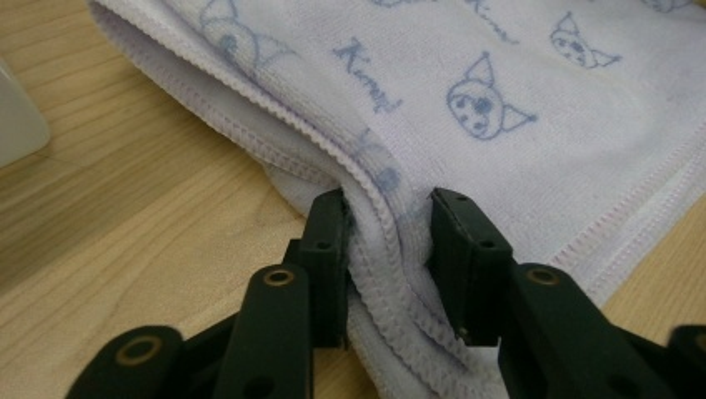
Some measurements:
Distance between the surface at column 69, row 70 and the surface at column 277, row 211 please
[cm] 8.8cm
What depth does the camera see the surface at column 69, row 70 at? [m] 0.122m
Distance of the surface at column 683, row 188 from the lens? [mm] 119mm
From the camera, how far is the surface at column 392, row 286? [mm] 83mm
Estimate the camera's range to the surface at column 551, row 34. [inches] 5.4in
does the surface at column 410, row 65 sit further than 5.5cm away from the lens Yep
